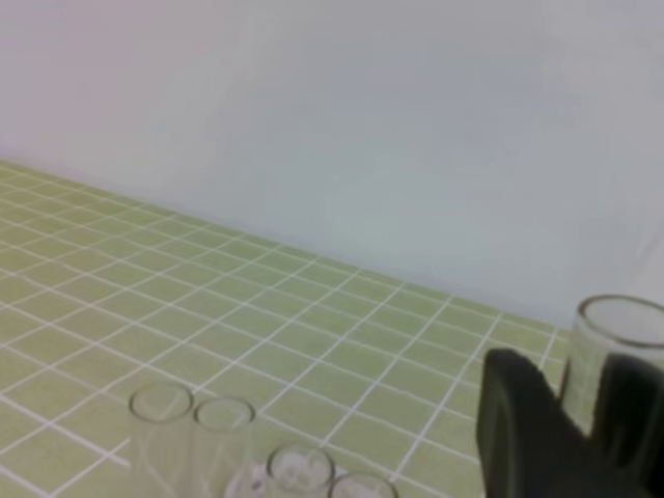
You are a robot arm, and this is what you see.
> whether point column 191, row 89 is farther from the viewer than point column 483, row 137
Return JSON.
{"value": true}
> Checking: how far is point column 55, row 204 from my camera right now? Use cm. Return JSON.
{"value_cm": 72.2}
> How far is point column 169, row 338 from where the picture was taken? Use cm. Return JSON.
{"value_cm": 47.6}
